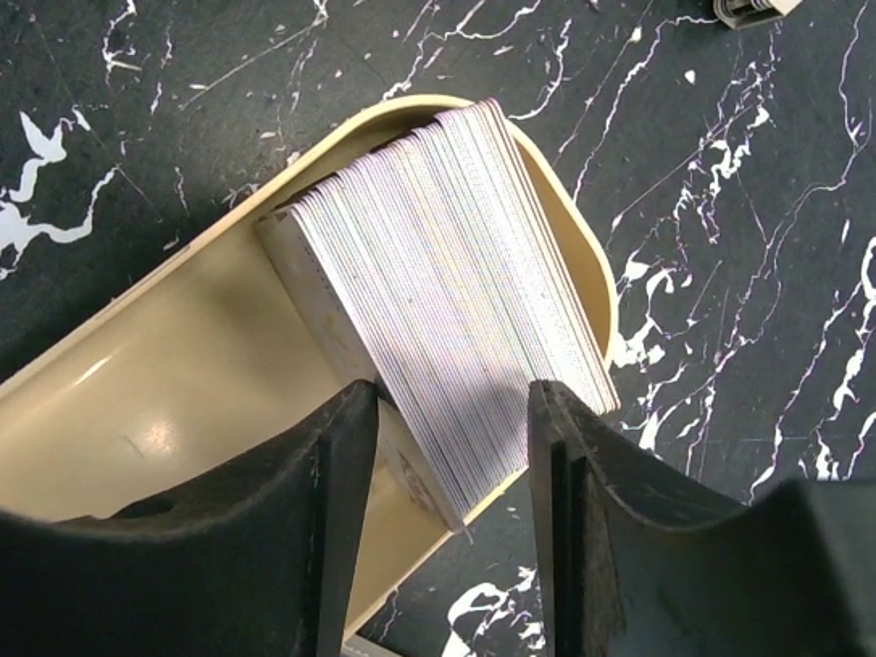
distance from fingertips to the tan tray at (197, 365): 0.079 meters.
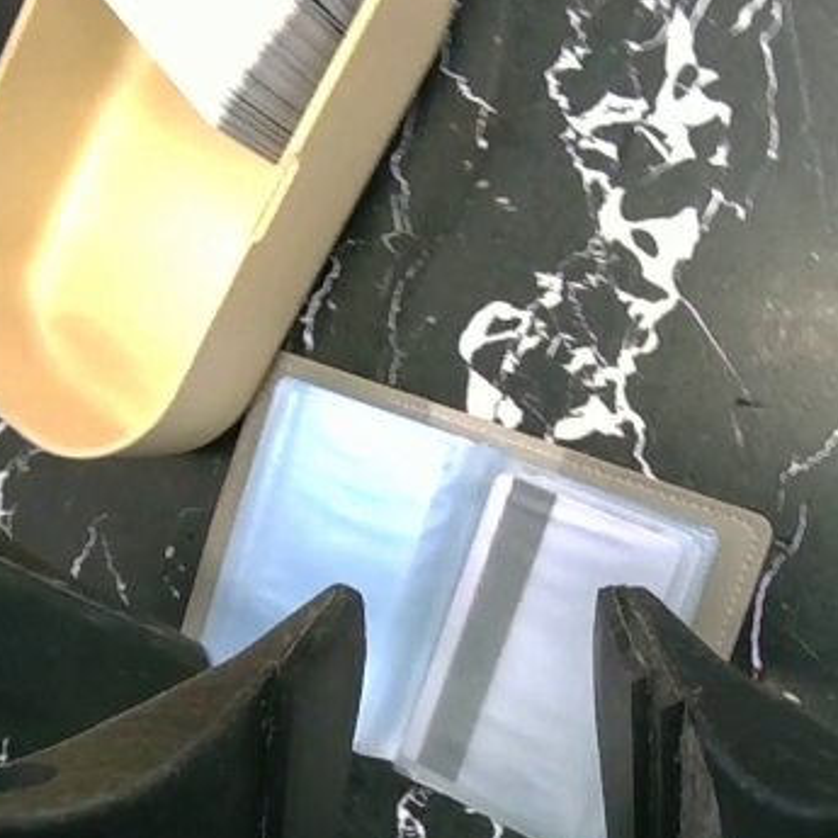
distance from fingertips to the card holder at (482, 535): 0.109 meters.
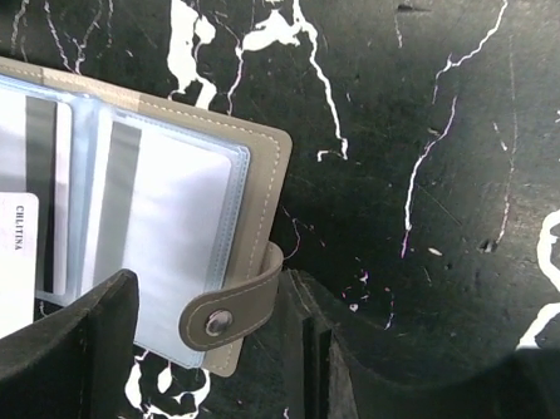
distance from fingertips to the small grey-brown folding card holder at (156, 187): 0.047 meters.
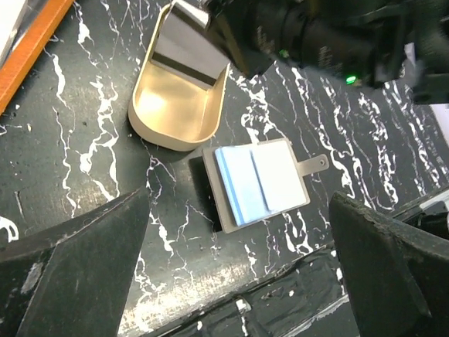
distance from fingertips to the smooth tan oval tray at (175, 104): 0.262 meters.
